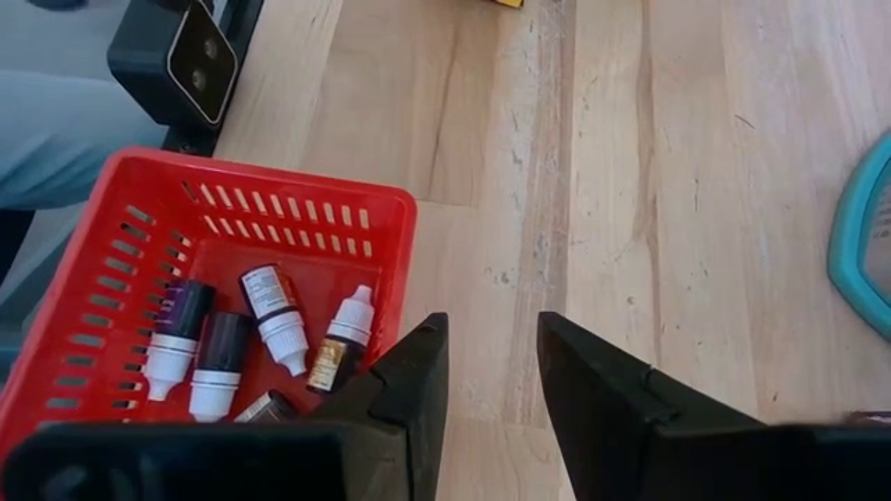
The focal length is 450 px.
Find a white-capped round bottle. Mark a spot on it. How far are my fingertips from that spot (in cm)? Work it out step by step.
Where the fingertips would meet: at (492, 330), depth ≈ 10.9 cm
White-capped round bottle: at (267, 287), depth ≈ 19.0 cm
Ahead = object depth − fingertip depth = 19.0 − 10.9 = 8.1 cm
Right of the fingertips ≈ -8.7 cm
Down from the fingertips ≈ -0.4 cm
Total distance = √(ahead² + right² + down²) = √(8.1² + (-8.7)² + (-0.4)²) = 11.9 cm
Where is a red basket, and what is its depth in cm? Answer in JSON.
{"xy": [192, 217], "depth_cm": 19.3}
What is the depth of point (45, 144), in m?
0.49
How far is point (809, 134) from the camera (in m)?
0.26
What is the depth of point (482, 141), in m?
0.24
